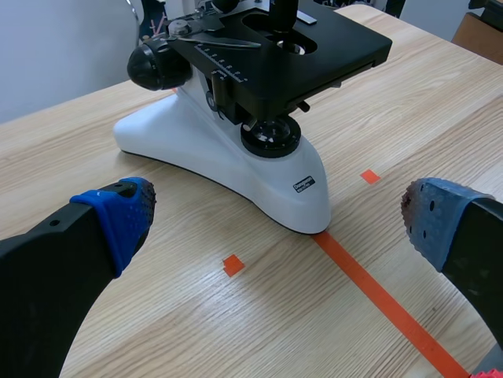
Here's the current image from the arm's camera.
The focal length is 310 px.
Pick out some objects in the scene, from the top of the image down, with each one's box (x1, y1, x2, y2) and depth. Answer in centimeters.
- white and black microscope: [114, 0, 391, 234], 22.1 cm
- brown cardboard box: [452, 13, 503, 65], 95.5 cm
- orange tape square: [360, 169, 380, 184], 40.9 cm
- orange tape strip: [313, 232, 469, 378], 29.1 cm
- orange tape square: [223, 254, 244, 277], 32.9 cm

